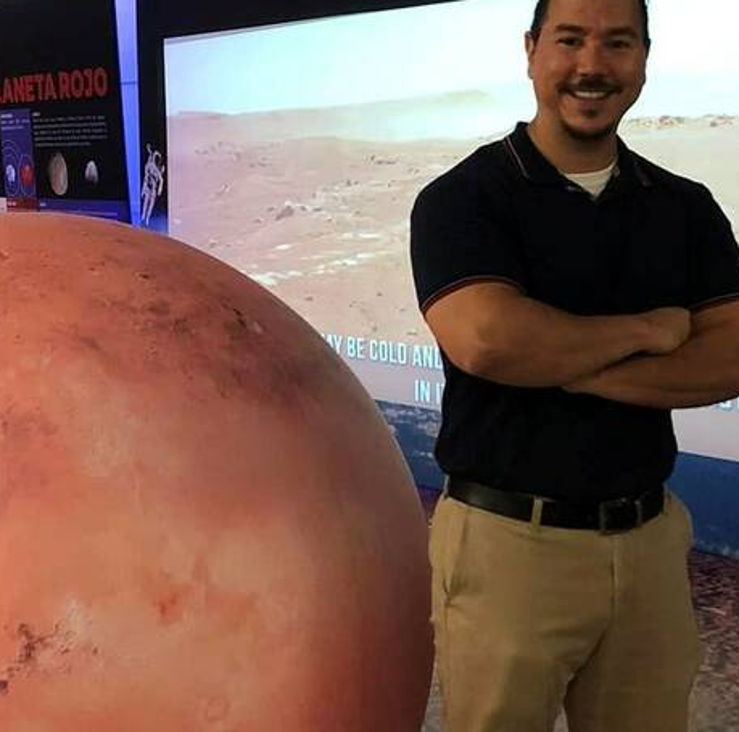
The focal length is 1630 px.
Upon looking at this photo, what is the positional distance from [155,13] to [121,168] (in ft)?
3.70

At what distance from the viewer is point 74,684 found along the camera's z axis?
92.4 inches

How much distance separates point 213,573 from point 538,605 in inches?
19.3

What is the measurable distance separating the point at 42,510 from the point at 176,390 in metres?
0.30

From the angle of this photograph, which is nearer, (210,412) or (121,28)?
(210,412)

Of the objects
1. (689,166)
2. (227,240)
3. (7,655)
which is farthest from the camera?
(227,240)

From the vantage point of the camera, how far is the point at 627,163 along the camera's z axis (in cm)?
258

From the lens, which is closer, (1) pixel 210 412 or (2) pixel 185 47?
(1) pixel 210 412

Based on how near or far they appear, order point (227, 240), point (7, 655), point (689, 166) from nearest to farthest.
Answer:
1. point (7, 655)
2. point (689, 166)
3. point (227, 240)

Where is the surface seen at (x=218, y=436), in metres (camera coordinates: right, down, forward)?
(-0.23, 0.11, 2.54)

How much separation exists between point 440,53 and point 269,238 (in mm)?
1777

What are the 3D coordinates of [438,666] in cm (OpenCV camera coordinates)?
(11, 47, 253)

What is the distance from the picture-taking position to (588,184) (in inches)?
99.7

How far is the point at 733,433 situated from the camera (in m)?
6.84

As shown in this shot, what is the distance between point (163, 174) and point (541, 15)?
7.93 m

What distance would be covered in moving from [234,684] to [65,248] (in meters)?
0.79

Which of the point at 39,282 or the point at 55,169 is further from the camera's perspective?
the point at 55,169

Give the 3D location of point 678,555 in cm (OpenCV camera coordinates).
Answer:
(49, 30, 256)

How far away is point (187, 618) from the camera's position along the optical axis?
241 cm

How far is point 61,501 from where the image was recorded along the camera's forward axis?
2.40m

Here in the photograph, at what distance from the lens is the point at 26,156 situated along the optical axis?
1138cm

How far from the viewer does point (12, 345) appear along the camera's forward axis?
2.52 metres

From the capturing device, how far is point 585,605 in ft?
8.01
